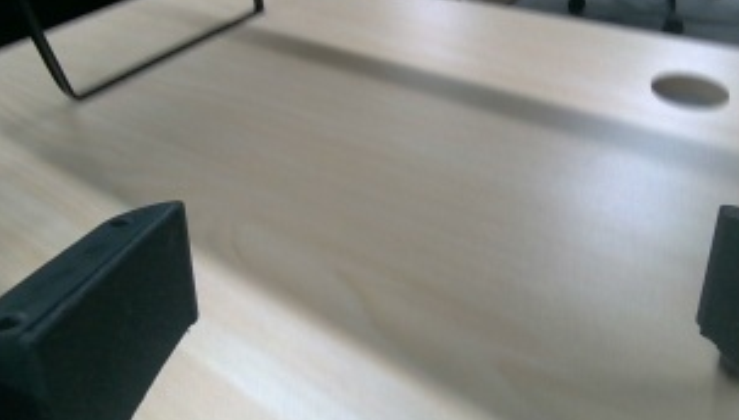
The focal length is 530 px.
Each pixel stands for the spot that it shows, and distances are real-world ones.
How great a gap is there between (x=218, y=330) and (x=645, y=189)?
0.642 feet

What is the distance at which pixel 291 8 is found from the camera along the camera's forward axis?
430 mm

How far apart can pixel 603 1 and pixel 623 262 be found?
1.98m

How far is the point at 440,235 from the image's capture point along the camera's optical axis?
23.0 cm

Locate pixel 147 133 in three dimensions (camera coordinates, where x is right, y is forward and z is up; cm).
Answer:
(-12.8, 31.1, 4.5)

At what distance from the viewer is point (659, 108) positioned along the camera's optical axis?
0.932 feet

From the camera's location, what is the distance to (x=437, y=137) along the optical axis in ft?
0.93

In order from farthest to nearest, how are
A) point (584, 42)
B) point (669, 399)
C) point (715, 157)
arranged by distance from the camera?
point (584, 42), point (715, 157), point (669, 399)

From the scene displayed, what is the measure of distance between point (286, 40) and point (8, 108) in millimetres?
186

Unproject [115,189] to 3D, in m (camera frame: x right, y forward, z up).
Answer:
(-0.128, 0.274, 0.011)

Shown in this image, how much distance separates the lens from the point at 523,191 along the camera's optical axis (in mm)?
246

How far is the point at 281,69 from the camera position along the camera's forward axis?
354 millimetres

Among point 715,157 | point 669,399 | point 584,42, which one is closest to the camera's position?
point 669,399

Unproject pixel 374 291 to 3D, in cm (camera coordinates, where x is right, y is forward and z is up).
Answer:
(0.2, 21.1, -3.2)

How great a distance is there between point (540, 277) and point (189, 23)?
1.158 feet

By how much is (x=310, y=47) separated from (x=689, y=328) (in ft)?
0.96

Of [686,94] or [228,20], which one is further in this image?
[228,20]

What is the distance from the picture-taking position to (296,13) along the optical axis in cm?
42.4

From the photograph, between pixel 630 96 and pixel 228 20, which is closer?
pixel 630 96

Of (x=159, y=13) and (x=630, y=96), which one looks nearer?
(x=630, y=96)

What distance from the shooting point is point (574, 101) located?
0.30 metres

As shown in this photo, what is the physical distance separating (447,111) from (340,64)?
92 millimetres

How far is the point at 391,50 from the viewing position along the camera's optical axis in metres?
0.36
